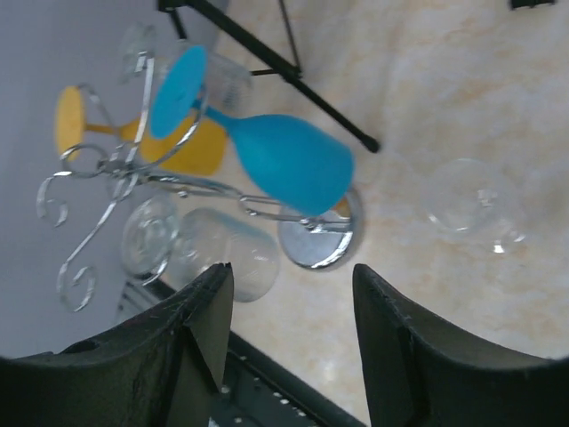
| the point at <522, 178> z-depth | 425 millimetres |
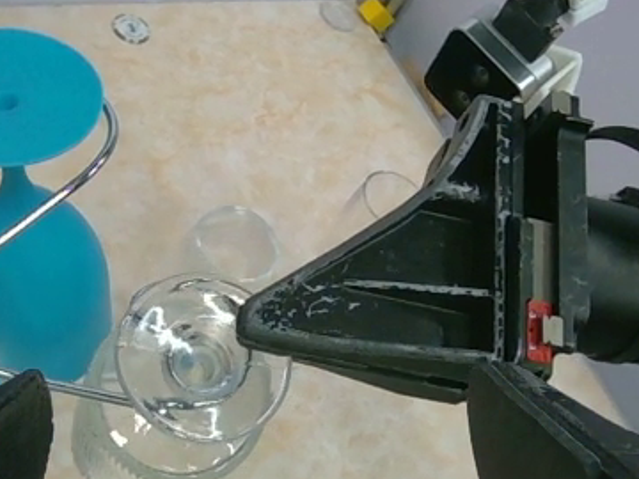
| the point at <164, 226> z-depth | 701 millimetres |
